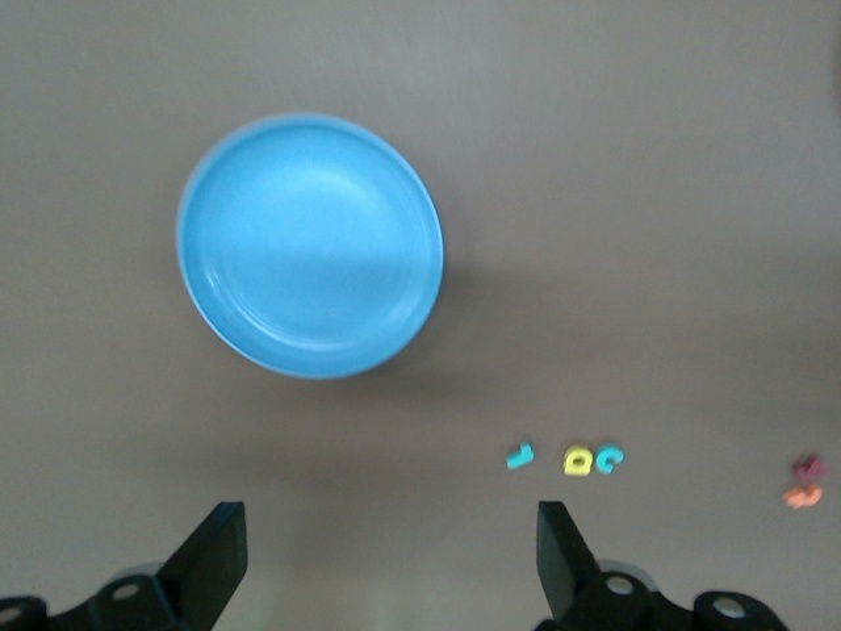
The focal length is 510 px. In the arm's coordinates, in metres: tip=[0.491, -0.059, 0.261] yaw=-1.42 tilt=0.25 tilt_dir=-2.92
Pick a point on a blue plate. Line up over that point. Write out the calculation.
Blue plate: at (308, 235)
Going straight down, the gripper lands at: (404, 293)
Offset right in the picture ≈ -0.073 m
Offset up in the picture ≈ 0.047 m
Picture right, in the arm's axes = (cos(yaw), sin(yaw)) = (cos(-1.42), sin(-1.42)) = (0.150, -0.989)
Picture up, in the arm's axes = (-sin(yaw), cos(yaw)) = (0.989, 0.150)
Move = offset right * picture right + offset up * picture up = -0.073 * (0.150, -0.989) + 0.047 * (0.989, 0.150) = (0.036, 0.079) m
New position = tip + move = (0.491, -0.059) + (0.036, 0.079) = (0.527, 0.020) m
Distance to move = sqrt(0.036^2 + 0.079^2) = 0.087 m
Already lined up (within 0.02 m)? 0.087 >= 0.02, so no
